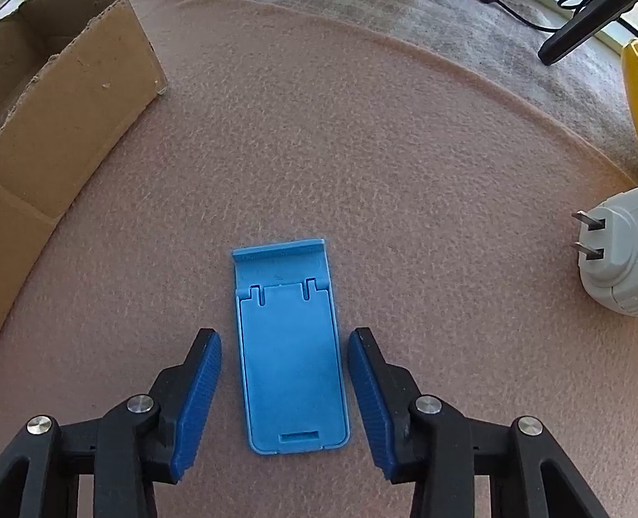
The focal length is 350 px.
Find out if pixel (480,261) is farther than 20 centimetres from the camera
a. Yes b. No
b. No
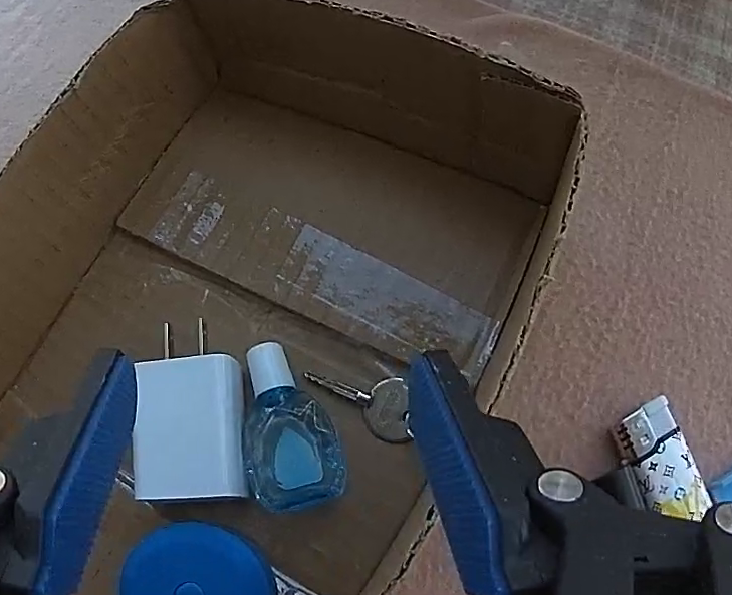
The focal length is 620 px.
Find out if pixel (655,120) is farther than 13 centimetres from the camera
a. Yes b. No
a. Yes
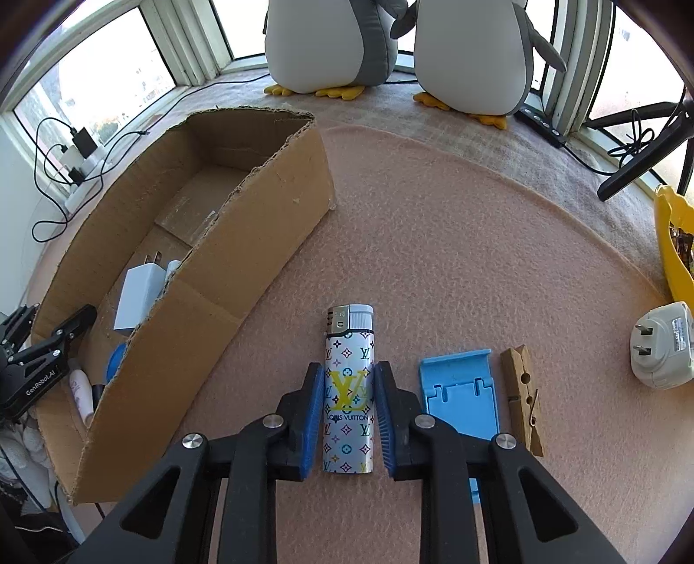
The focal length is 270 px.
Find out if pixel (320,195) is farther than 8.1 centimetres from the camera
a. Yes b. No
a. Yes
